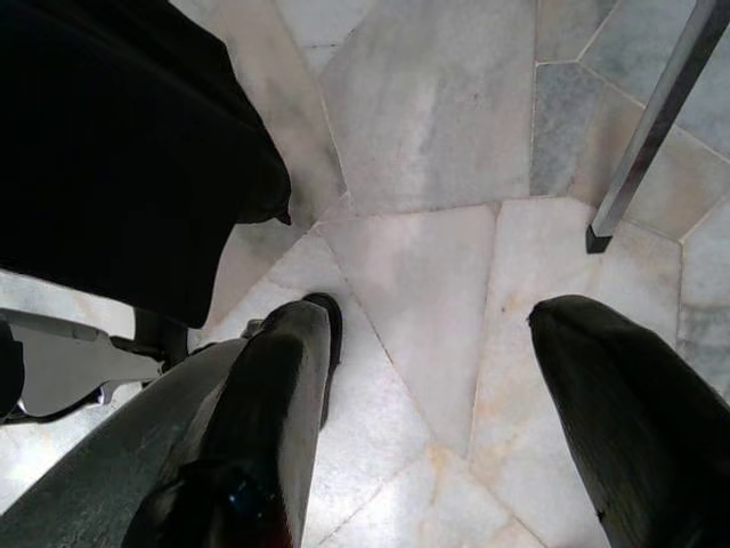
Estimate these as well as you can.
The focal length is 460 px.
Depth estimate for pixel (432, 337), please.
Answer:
24.3 in.
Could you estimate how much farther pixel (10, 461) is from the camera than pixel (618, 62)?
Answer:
3.6 in.
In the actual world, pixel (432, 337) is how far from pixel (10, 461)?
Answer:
25.3 in.
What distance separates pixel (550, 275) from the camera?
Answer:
23.8 in.
